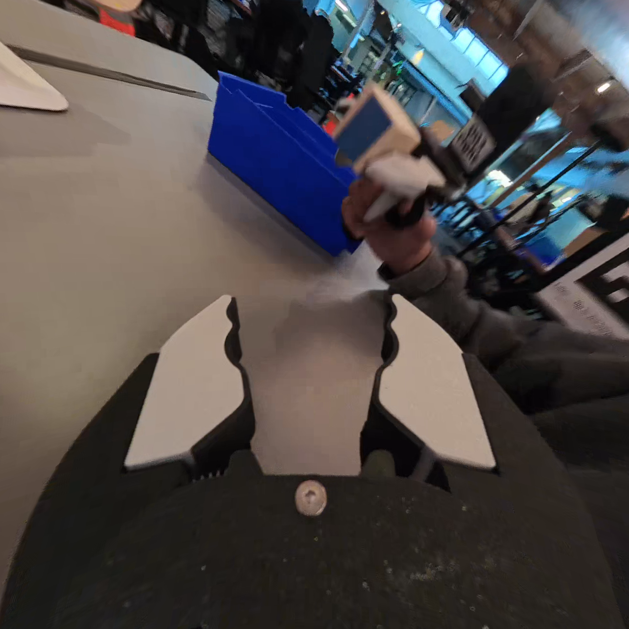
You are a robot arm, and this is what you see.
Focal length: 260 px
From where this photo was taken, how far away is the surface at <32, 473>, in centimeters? 12.7 centimeters
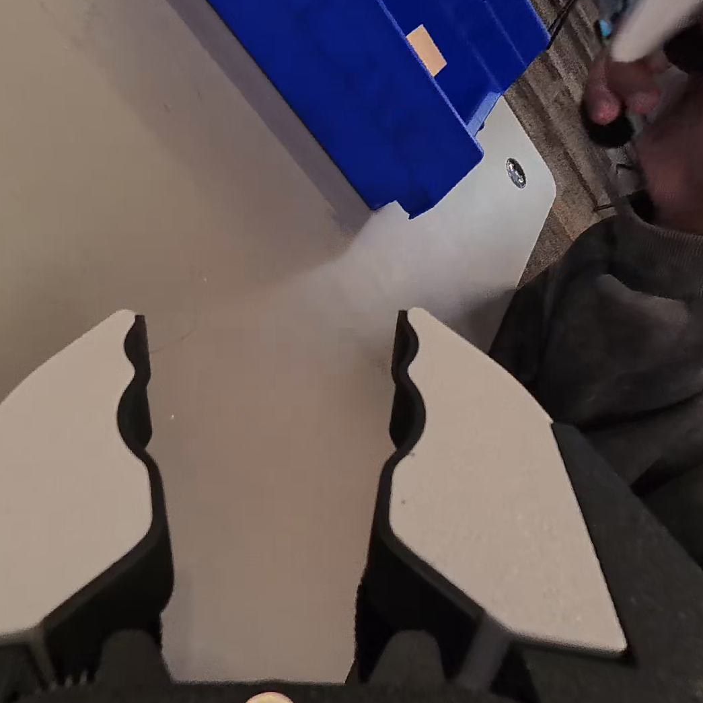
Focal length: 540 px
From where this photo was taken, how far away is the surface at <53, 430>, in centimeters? 8.2 centimeters
